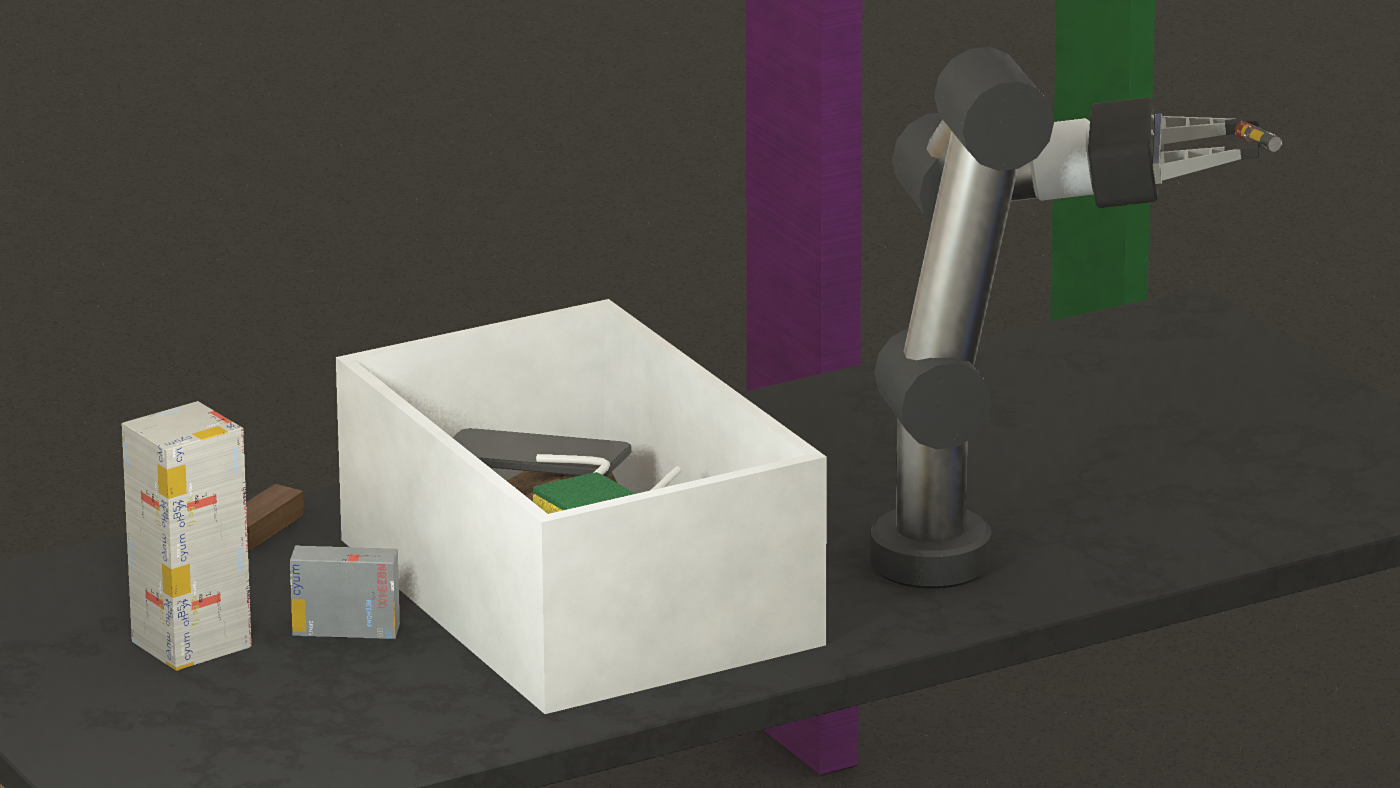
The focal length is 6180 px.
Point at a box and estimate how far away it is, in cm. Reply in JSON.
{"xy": [345, 592], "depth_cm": 508.7}
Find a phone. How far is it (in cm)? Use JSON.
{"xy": [531, 444], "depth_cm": 522.3}
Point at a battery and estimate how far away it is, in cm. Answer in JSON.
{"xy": [1258, 136], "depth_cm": 513.4}
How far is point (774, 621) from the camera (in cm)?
505.2
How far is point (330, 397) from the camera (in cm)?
774.4
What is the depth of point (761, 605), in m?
5.04
